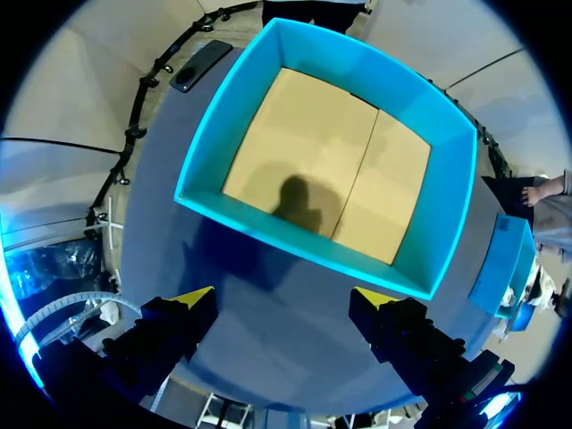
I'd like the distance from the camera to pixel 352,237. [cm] 32.8
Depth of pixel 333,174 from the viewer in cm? 31.6
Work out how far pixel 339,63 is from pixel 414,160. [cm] 23.6
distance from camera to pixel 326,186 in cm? 31.9
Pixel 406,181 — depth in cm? 31.2
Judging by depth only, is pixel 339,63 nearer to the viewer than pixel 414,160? Yes
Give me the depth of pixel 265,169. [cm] 31.8
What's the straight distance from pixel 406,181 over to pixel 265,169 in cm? 27.2
